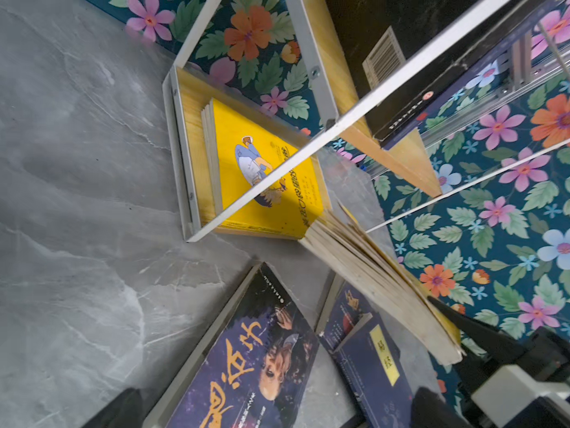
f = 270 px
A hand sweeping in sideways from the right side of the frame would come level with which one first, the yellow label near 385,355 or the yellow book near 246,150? the yellow label
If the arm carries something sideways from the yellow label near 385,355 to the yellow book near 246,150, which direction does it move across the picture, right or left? left
